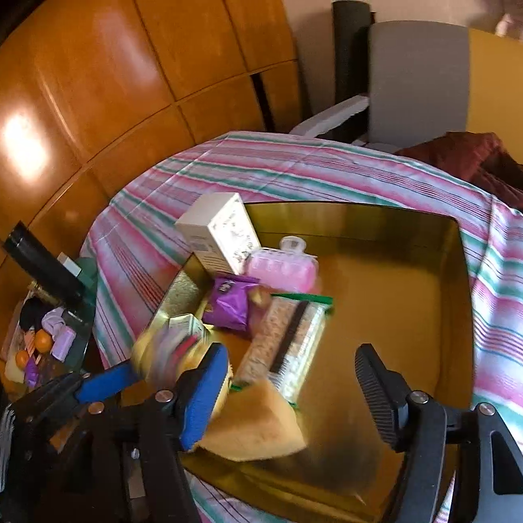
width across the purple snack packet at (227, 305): 4 cm
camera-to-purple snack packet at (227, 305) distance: 23 cm
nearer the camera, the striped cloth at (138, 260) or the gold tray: The gold tray
